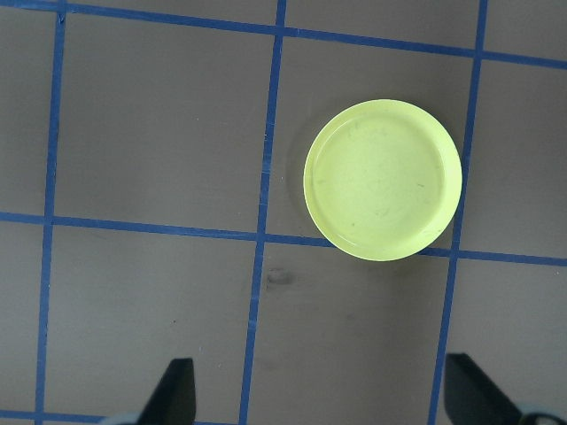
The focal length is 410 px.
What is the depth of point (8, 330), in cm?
47.7
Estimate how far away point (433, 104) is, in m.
0.48
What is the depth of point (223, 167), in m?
0.47
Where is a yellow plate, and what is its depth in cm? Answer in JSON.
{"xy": [383, 177], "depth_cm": 48.2}
